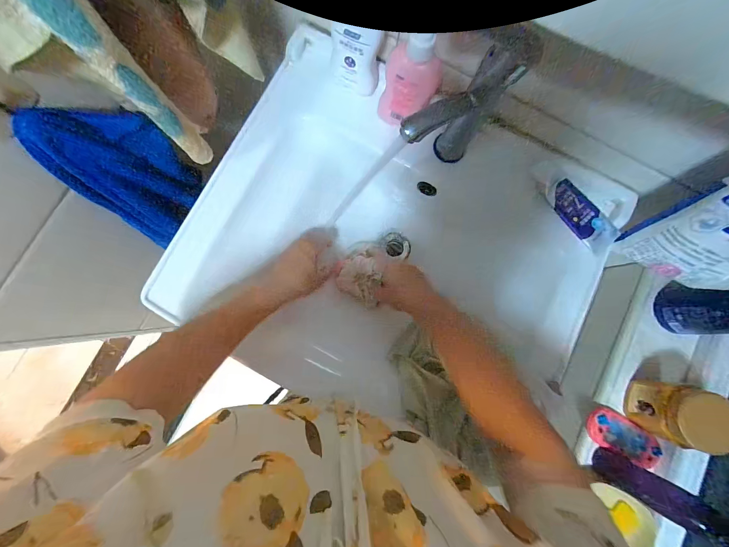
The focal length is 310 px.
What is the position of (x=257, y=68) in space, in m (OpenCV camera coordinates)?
(-0.152, -0.291, 0.438)

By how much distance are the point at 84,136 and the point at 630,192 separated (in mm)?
746

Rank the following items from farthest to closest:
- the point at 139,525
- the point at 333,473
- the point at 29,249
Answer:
the point at 29,249, the point at 333,473, the point at 139,525

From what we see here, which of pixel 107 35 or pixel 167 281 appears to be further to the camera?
pixel 167 281

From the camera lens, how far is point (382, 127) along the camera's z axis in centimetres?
50.9

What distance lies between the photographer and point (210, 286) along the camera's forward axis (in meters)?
0.453

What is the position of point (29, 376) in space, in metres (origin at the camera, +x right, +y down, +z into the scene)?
(-1.321, 0.407, 1.218)

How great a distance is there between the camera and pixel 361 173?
0.535m

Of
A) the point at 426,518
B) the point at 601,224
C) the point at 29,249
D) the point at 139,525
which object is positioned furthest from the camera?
the point at 601,224

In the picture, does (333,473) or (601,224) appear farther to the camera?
(601,224)

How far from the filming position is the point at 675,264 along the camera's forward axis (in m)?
0.427

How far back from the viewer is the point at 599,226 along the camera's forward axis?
0.478 m

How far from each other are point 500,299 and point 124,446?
1.699 ft

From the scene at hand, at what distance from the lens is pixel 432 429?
44.0cm

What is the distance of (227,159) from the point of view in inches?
17.87

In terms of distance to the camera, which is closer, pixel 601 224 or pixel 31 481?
pixel 31 481

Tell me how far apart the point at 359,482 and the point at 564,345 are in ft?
1.207

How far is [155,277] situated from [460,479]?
43.9cm

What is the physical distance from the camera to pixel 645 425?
0.547 meters

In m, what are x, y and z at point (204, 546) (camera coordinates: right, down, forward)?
(-0.096, 0.163, 0.185)

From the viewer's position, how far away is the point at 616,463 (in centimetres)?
53.9

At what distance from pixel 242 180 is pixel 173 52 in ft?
0.521

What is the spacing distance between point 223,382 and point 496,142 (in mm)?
533
